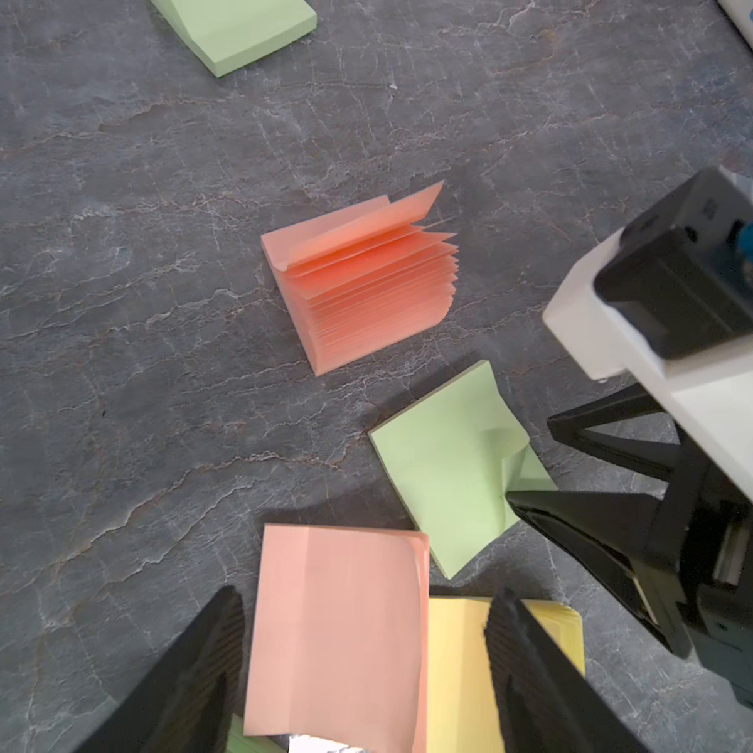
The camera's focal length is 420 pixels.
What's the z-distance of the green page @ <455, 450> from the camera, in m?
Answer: 0.224 m
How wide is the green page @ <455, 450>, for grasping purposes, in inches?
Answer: 3.1 in
